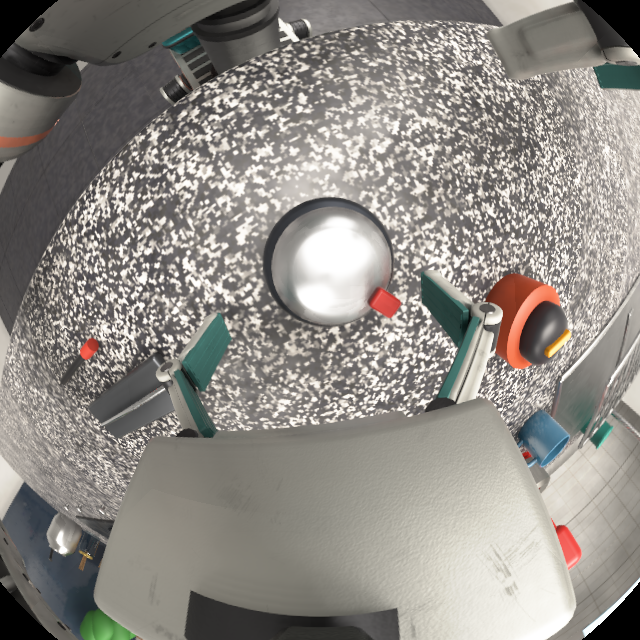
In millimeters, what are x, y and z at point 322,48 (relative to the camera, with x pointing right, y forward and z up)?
(2, 132, 252)

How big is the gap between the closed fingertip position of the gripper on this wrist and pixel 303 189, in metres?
0.102

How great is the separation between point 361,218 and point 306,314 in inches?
3.17

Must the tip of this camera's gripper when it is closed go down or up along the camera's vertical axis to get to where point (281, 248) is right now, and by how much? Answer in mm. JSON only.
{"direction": "up", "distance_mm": 40}

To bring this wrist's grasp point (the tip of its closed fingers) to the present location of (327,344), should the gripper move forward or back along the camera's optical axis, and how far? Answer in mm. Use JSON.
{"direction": "forward", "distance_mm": 73}

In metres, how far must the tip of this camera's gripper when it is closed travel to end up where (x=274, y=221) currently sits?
0.087

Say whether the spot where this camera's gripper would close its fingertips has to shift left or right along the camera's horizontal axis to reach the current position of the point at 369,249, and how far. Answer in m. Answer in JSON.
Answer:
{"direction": "right", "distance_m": 0.034}

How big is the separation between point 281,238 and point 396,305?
0.095 metres

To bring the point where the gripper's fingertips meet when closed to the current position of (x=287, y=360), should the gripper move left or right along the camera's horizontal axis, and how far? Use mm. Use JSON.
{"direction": "left", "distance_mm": 33}

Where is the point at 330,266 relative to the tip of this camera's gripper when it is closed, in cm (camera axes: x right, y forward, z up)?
(0.7, -0.6, 2.7)

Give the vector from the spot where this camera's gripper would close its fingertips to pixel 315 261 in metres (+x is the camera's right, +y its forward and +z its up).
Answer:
(-0.003, -0.008, 0.030)

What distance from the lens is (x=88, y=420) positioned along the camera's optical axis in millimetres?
265

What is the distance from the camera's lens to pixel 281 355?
24.6 centimetres

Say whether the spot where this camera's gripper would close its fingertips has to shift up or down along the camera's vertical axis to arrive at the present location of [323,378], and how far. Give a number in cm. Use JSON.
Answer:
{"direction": "down", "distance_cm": 7.2}

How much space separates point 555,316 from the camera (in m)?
0.171

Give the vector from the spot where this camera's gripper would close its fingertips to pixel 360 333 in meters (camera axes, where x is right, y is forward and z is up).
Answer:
(0.040, 0.072, -0.023)

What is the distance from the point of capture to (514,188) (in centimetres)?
19.6

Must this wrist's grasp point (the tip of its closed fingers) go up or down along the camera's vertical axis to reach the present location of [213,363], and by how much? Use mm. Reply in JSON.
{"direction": "down", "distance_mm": 38}

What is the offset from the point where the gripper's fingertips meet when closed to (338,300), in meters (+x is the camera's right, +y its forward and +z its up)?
(0.013, 0.004, 0.004)
